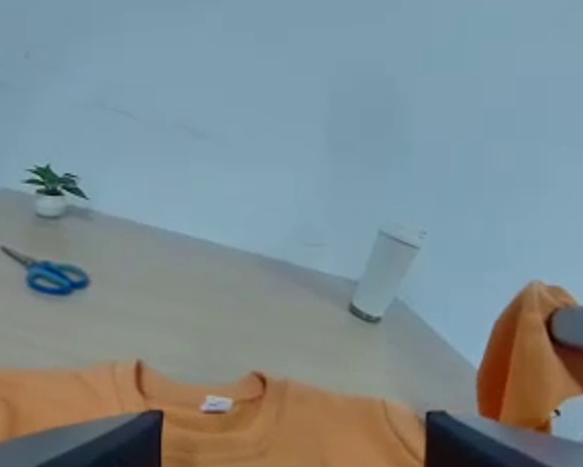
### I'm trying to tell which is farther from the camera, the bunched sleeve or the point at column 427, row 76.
the point at column 427, row 76

